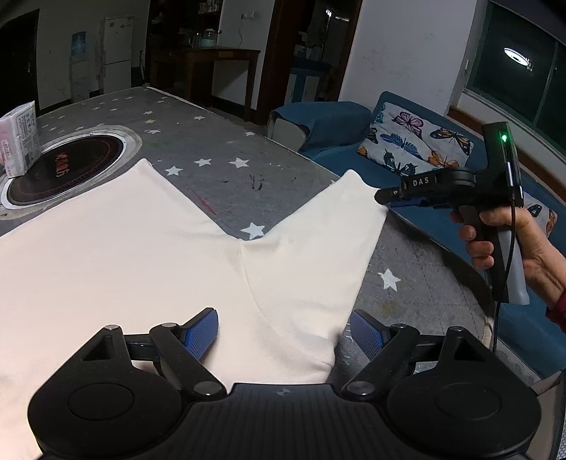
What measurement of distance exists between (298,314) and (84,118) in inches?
28.30

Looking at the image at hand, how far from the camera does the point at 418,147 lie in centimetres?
123.9

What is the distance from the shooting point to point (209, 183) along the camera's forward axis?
305 millimetres

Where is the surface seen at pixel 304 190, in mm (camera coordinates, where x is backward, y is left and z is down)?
(-328, -24, -75)

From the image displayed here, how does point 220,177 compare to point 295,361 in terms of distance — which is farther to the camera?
point 220,177

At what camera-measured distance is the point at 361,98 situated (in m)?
1.602

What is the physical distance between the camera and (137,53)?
288.3cm

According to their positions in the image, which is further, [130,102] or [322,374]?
[130,102]

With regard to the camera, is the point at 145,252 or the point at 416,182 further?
the point at 416,182

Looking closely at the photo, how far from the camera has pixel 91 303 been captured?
0.521ft

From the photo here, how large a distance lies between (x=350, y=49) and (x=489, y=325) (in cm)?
197.2

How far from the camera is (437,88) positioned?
1227mm

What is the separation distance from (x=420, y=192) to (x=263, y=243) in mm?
174

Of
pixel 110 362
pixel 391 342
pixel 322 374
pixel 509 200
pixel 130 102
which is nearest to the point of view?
pixel 110 362

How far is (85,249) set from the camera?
0.193 meters

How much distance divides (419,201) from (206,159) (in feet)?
0.948

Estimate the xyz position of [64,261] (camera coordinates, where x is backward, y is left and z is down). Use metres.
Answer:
(-0.177, 0.201, 0.011)

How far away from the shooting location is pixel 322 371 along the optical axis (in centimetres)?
15.1

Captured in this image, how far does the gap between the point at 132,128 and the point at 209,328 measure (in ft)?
1.572

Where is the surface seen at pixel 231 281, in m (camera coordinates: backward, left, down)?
(-0.197, 0.041, 0.024)

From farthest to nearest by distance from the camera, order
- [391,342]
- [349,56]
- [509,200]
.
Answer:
[349,56] > [509,200] > [391,342]

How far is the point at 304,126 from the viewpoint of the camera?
1.094m

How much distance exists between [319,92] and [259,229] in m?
3.455
